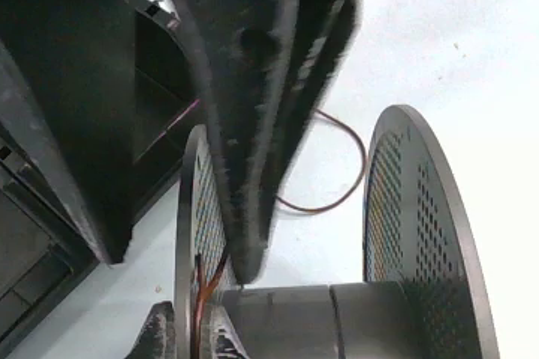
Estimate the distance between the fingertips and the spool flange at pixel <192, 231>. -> Approximately 24 mm
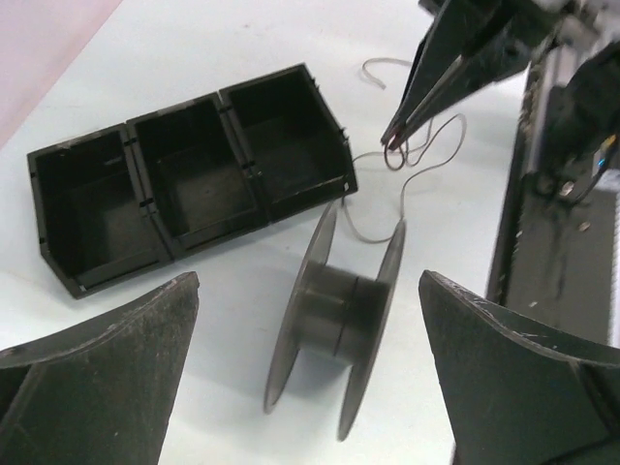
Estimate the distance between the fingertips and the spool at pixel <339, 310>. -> Approximately 178 mm
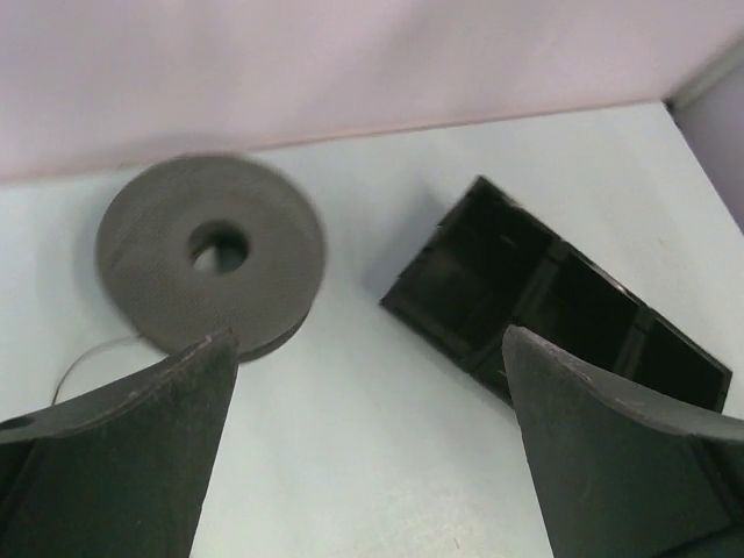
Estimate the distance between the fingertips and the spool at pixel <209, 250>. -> Approximately 350 mm
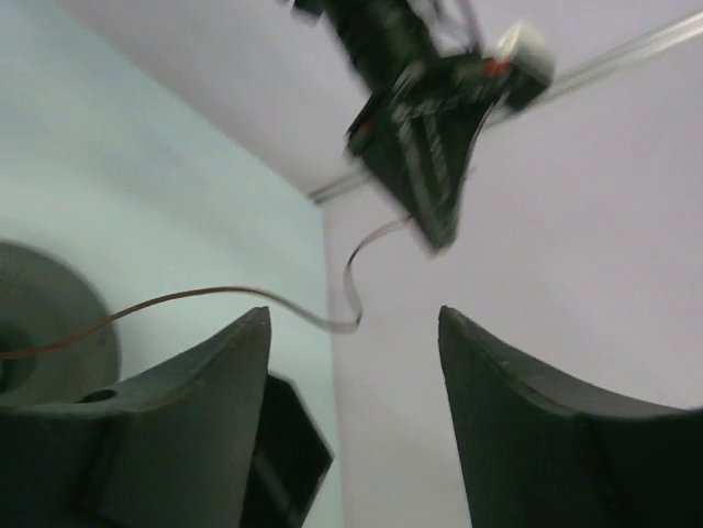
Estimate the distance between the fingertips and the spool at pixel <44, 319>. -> Approximately 350 mm
